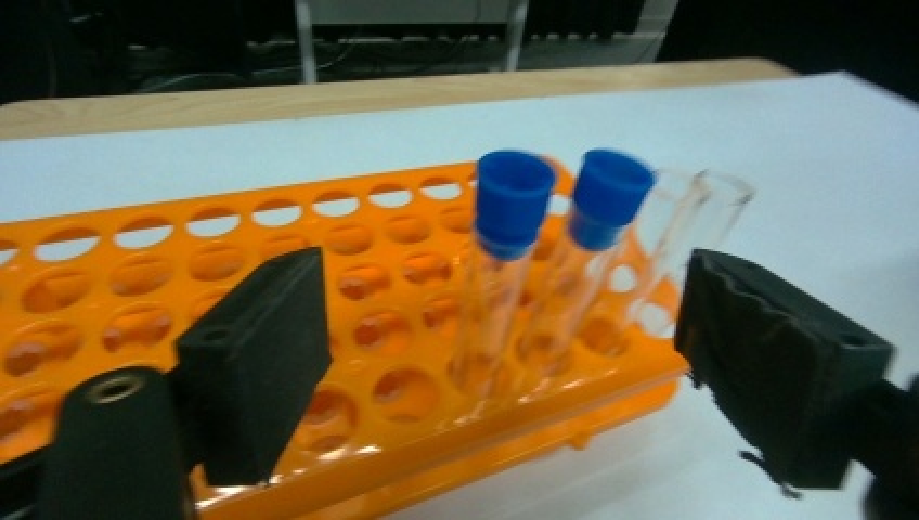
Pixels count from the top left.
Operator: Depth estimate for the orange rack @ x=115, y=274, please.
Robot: It's about 15.2cm away.
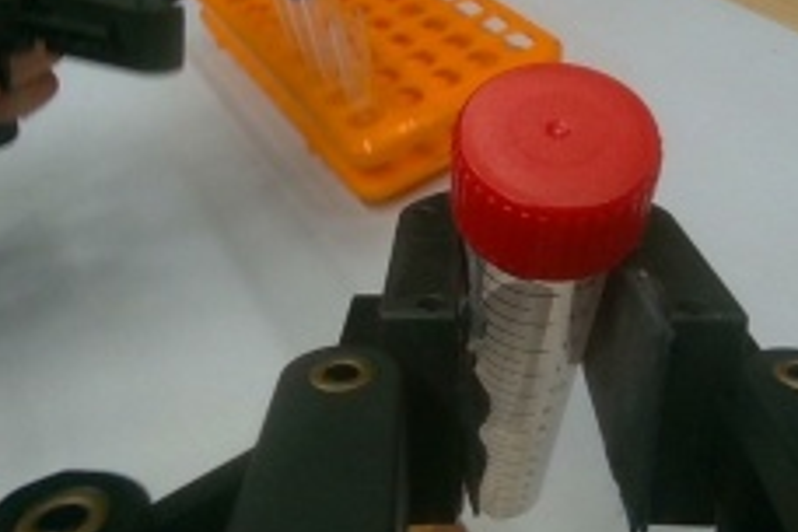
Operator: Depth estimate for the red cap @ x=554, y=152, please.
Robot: It's about 7.7cm away.
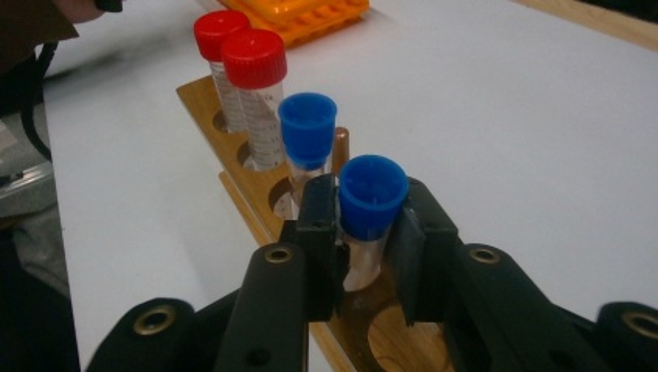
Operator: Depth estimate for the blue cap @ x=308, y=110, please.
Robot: It's about 8.1cm away.
